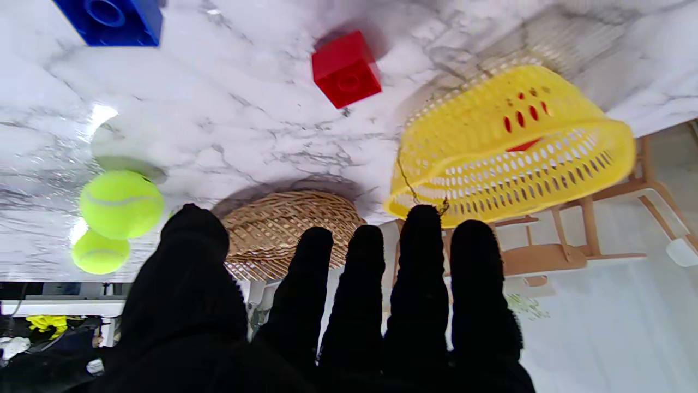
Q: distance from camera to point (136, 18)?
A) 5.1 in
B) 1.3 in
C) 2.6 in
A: A) 5.1 in
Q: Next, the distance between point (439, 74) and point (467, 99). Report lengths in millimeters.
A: 26 mm
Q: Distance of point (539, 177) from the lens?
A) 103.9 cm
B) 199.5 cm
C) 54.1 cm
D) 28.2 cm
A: D) 28.2 cm
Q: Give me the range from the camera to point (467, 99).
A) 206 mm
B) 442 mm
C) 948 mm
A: A) 206 mm
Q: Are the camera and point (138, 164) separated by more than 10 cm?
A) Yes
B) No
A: A) Yes
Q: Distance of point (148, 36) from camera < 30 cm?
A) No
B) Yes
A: B) Yes
